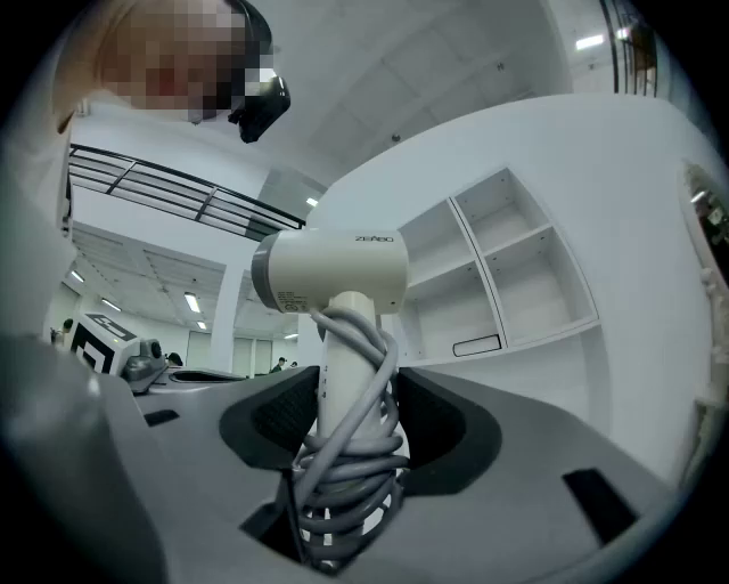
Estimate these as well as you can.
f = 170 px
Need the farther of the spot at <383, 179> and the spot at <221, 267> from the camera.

The spot at <221, 267>

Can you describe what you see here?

A fisheye view shows a gripper holding a hair dryer with its cord wrapped around it, in a white room with built-in wall shelves, a railed upper level and a person with a blurred face at the top left.

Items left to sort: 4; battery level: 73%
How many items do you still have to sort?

4 items

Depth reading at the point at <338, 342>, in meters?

0.09 m

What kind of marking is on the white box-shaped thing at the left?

It has a black-and-white square pattern, like a printed marker tag.

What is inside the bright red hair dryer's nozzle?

The hair dryer isn't bright red; it's white with a grey end, and I can't see inside it.

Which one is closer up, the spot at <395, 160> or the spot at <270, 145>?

The spot at <395, 160>

